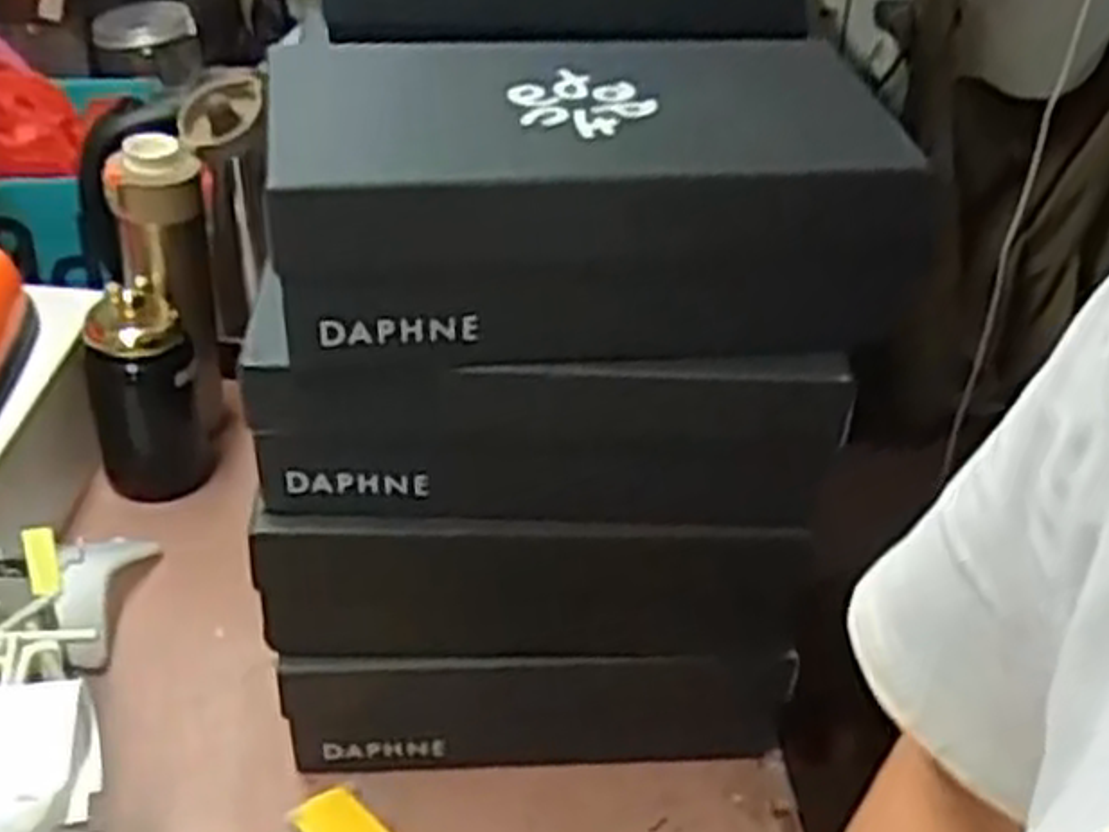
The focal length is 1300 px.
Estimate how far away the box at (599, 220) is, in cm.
64.8
